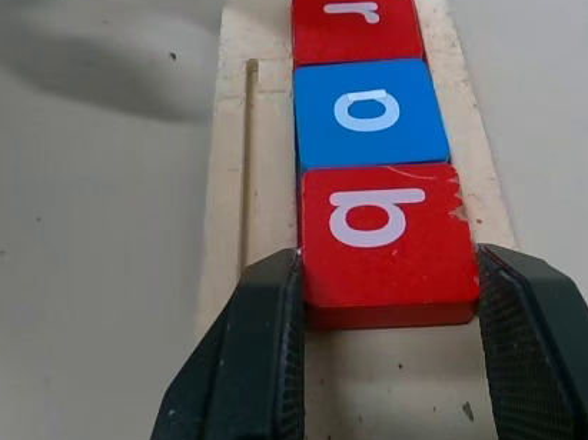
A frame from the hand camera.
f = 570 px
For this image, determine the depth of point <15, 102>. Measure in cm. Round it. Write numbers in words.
fifteen centimetres

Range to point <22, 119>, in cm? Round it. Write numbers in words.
fourteen centimetres

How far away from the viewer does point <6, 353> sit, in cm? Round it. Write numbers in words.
eleven centimetres

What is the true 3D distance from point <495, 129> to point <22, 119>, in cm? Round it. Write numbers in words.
twelve centimetres

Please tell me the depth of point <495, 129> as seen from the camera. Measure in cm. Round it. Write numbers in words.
thirteen centimetres

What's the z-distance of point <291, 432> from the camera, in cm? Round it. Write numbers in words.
seven centimetres

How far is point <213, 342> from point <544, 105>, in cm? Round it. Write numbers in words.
ten centimetres

